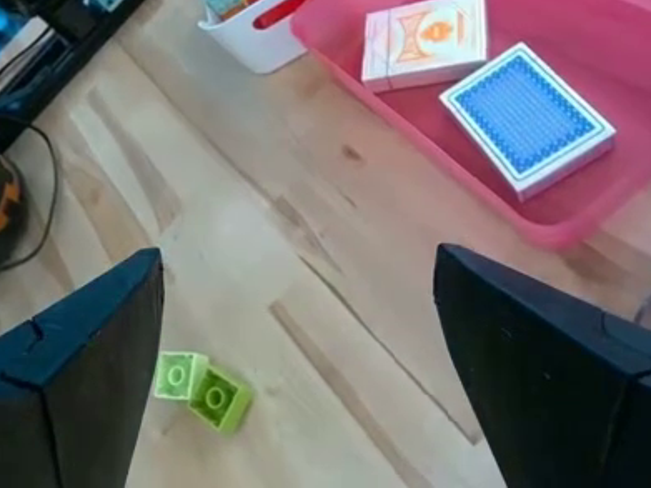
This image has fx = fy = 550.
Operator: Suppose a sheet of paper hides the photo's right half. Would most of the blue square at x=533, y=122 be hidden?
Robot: Yes
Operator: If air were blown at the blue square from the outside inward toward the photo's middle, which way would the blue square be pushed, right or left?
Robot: Left
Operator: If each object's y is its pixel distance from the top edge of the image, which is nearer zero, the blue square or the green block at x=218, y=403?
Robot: The blue square
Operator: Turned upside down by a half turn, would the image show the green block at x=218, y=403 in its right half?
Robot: Yes
